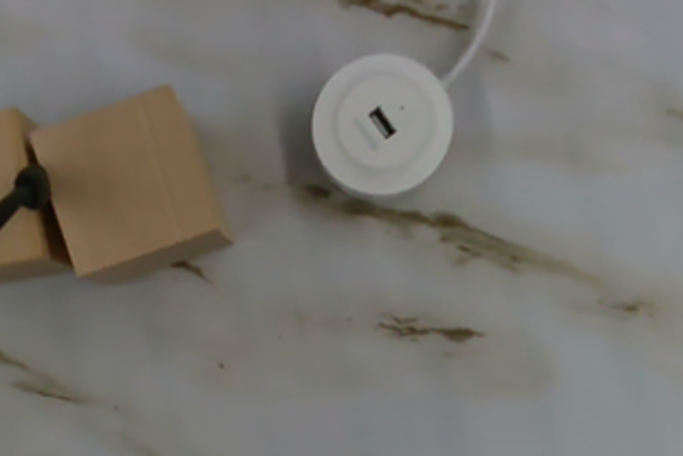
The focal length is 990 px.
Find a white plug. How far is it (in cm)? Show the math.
Position in the image: (382, 124)
Edges: (319, 157), (445, 94)
Size in the image = √((445 - 319)² + (157 - 94)²) = 141 px
True size ≈ 5.9 cm
Depth = focal length × true size / size in the image = 990 × 5.9 / 141 = 41.4 cm
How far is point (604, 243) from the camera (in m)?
0.434
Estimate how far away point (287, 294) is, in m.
0.446
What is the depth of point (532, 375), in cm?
43.8
